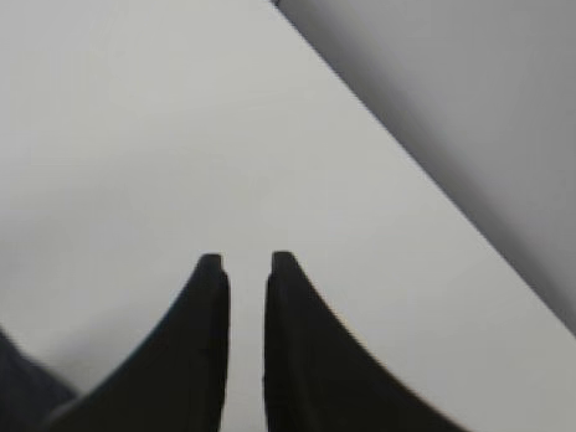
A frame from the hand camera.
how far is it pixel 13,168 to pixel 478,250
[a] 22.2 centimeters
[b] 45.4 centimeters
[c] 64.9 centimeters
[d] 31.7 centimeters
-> d
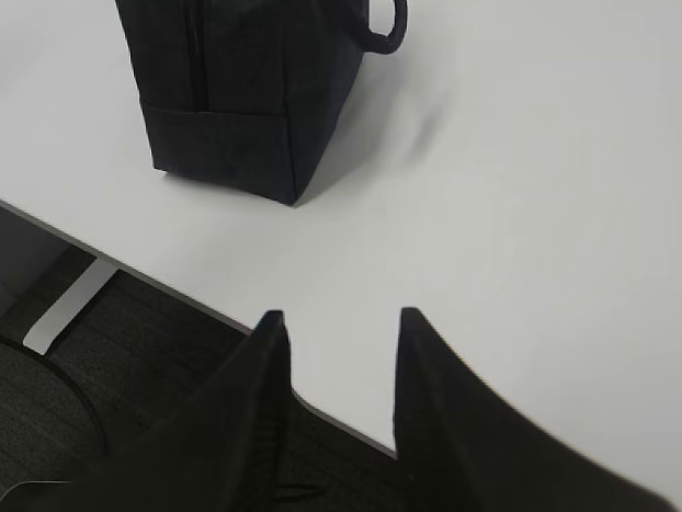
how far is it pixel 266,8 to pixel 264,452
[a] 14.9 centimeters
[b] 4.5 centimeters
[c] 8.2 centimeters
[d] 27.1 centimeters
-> d
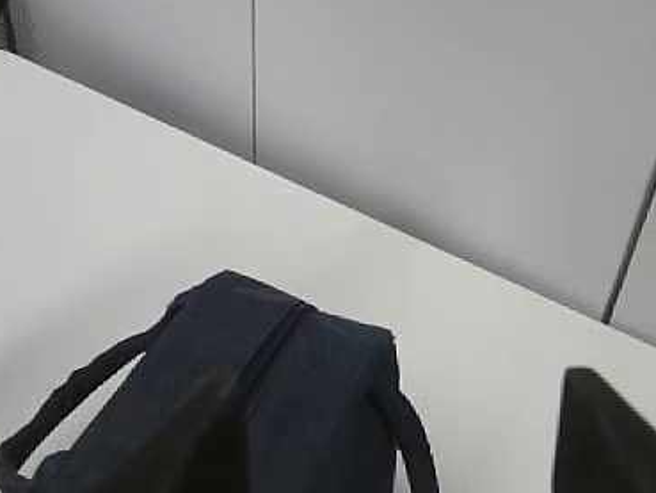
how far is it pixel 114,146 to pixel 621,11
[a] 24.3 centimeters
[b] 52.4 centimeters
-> b
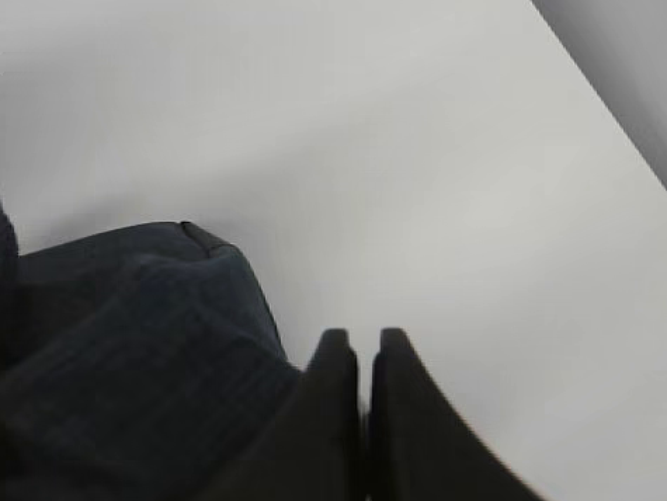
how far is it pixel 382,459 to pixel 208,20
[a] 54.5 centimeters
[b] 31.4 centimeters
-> b
